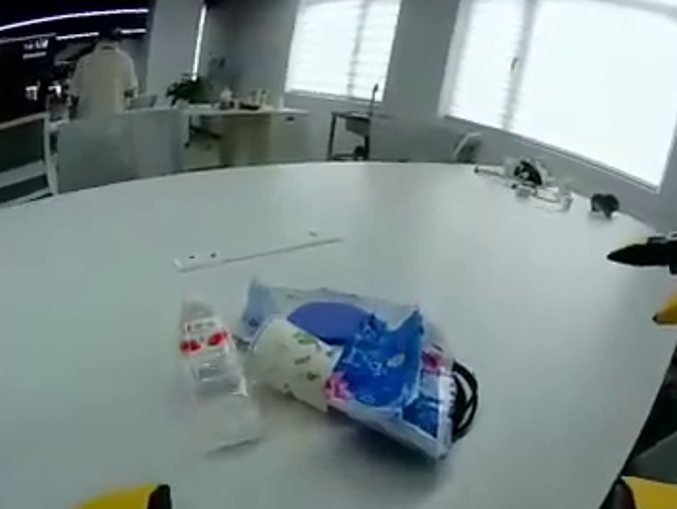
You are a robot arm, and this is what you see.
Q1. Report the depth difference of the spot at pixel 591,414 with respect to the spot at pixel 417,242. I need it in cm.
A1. -41 centimetres

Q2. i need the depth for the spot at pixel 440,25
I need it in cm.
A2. 280 centimetres

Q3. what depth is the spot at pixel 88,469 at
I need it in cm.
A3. 25 centimetres

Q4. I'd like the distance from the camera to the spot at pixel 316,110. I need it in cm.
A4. 419 centimetres

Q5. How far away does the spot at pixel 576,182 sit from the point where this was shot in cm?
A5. 217 centimetres

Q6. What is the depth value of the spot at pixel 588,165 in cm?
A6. 209 centimetres

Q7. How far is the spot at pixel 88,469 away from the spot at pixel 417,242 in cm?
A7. 66 centimetres

